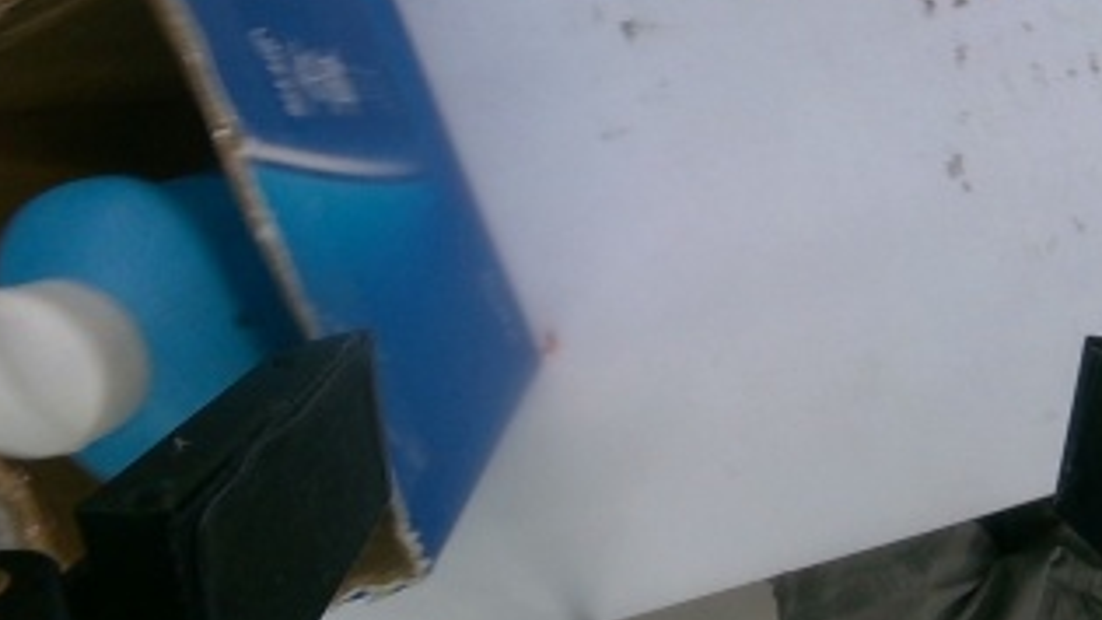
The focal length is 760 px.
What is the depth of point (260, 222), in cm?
15.9
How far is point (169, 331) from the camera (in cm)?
16.3
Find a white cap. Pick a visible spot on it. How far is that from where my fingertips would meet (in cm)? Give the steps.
Where the fingertips would meet: pixel (708, 362), depth: about 11.4 cm
White cap: pixel (29, 355), depth: about 13.7 cm
Ahead = object depth - fingertip depth = 13.7 - 11.4 = 2.3 cm
Right of the fingertips: about -12.2 cm
Down from the fingertips: about 0.0 cm
Total distance = sqrt(ahead^2 + right^2 + down^2) = sqrt(2.3^2 + (-12.2)^2 + 0.0^2) = 12.4 cm
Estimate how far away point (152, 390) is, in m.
0.160
